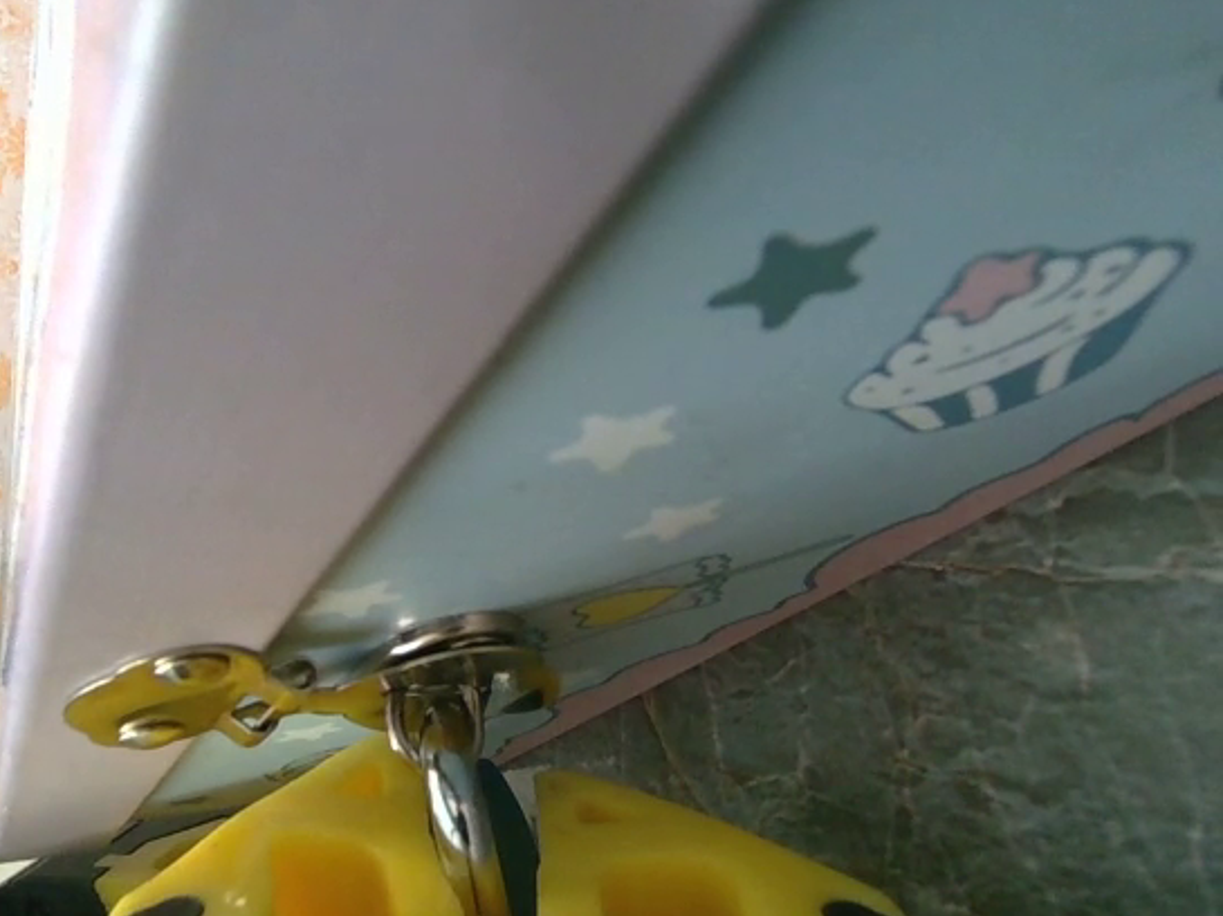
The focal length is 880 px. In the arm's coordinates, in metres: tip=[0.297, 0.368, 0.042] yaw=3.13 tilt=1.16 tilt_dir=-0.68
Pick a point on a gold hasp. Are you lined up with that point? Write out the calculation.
Gold hasp: pixel (169, 694)
Going straight down, the gripper lands at: (708, 779)
Gap right in the image: about 0.006 m (as if seen from straight overhead; perspective puts the point's pixel left of the landing spot)
Gap up in the image: about 0.013 m
Image right, in the arm's axes = (cos(yaw), sin(yaw)) = (cos(3.13), sin(3.13)) = (-1.000, 0.012)
Image up, in the arm's axes = (-sin(yaw), cos(yaw)) = (-0.012, -1.000)
Move = gap right * image right + gap up * image up = 0.006 * (-1.000, 0.012) + 0.013 * (-0.012, -1.000) = (-0.006, -0.013) m
Target = tip + move = (0.297, 0.368) + (-0.006, -0.013) = (0.291, 0.355) m
Length of the move = sqrt((-0.006)^2 + (-0.013)^2) = 0.014 m
Lined up (within 0.02 m)? 0.014 < 0.02, so yes
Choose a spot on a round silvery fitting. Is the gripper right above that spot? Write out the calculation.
Round silvery fitting: pixel (461, 656)
Going straight down, the gripper lands at: (708, 779)
Gap right in the image: about 0.018 m (as if seen from straight overhead; perspective puts the point's pixel left of the landing spot)
Gap up in the image: about 0.016 m
Image right, in the arm's axes = (cos(yaw), sin(yaw)) = (cos(3.13), sin(3.13)) = (-1.000, 0.012)
Image up, in the arm's axes = (-sin(yaw), cos(yaw)) = (-0.012, -1.000)
Move = gap right * image right + gap up * image up = 0.018 * (-1.000, 0.012) + 0.016 * (-0.012, -1.000) = (-0.018, -0.016) m
Target = tip + move = (0.297, 0.368) + (-0.018, -0.016) = (0.279, 0.352) m
Length of the move = sqrt((-0.018)^2 + (-0.016)^2) = 0.024 m
Lined up (within 0.02 m)? 0.024 >= 0.02, so no
